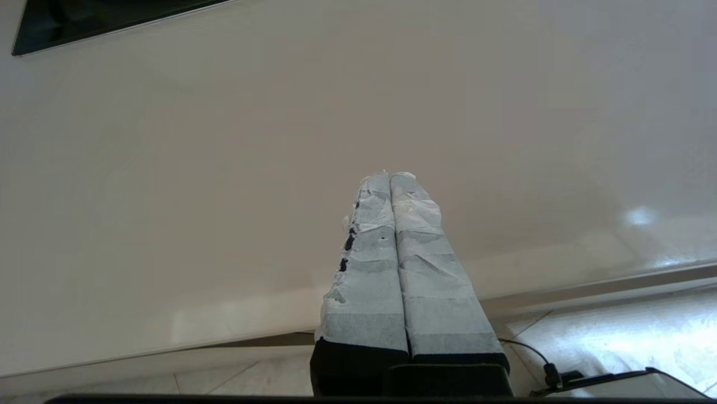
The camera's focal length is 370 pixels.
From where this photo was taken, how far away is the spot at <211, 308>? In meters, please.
0.232 m
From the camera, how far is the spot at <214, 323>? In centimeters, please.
22.9 cm
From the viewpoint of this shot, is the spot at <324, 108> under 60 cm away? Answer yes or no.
yes
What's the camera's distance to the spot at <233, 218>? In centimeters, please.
25.2 cm
